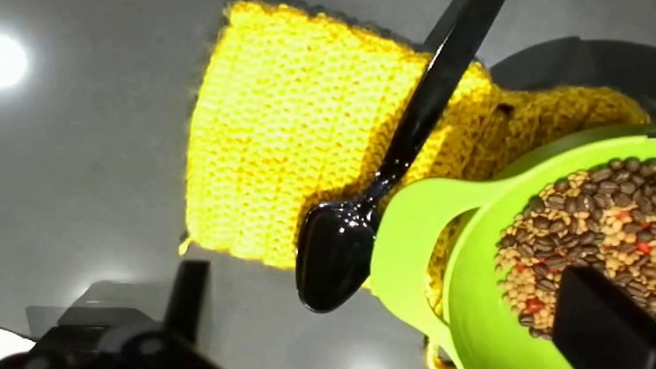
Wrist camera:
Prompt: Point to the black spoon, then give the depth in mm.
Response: column 419, row 119, 395 millimetres

